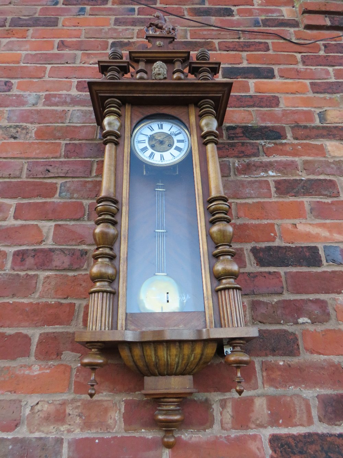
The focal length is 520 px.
I need the length of the dark brick at (290, 311). A rough figure will do.
0.2 m
Need the red brick at (265, 412)'s length. A rough figure will do.
0.2 m
Report the depth value at the red brick at (265, 412). A rough figure will do.
1.4 m
Not the length, the width: how wide is the clock bezel? A rough figure will do.
0.2 m
Before the grasp: does the white enamel dial at (160, 142) fit within a 0.2 m grip aperture? Return a boolean.
true
Estimate depth: the white enamel dial at (160, 142). A rough figure will do.
1.5 m
